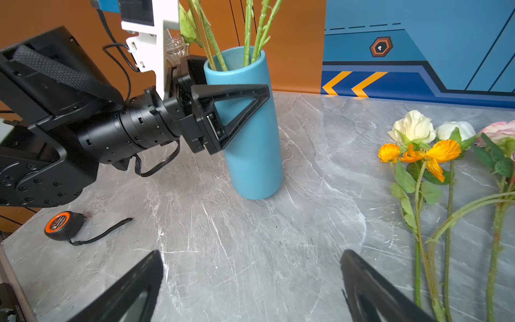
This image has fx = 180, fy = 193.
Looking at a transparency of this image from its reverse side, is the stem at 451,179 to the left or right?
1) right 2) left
2
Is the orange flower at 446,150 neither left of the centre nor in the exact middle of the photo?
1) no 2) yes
2
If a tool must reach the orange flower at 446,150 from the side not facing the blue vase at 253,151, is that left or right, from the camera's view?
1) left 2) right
2
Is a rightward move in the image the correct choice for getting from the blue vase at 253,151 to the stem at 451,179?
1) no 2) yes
2
